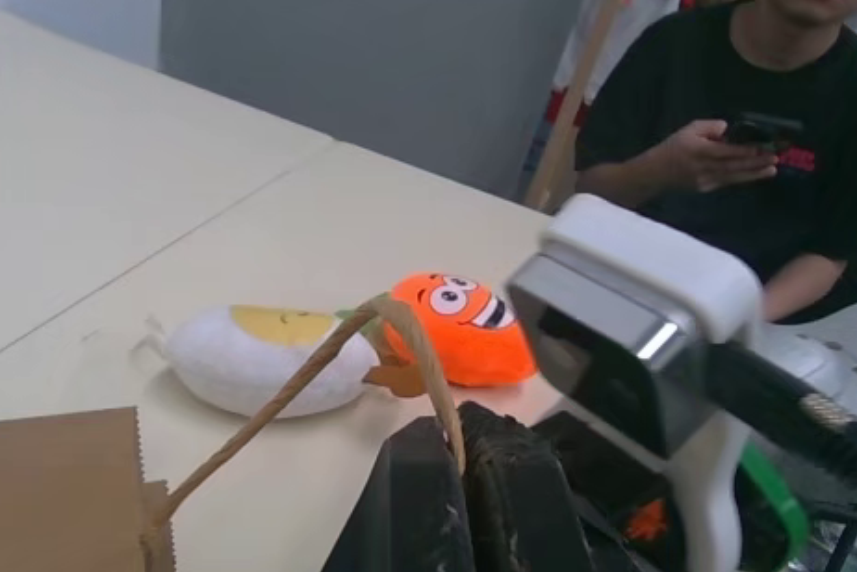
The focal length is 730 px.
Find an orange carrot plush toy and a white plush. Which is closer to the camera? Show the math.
Orange carrot plush toy: pixel (475, 333), depth: about 39.0 cm
White plush: pixel (236, 370), depth: about 32.3 cm
Compare the depths: 32.3 < 39.0
Closer to the camera: white plush
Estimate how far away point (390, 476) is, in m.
0.075
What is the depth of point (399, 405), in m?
0.393
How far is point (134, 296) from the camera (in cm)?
41.0
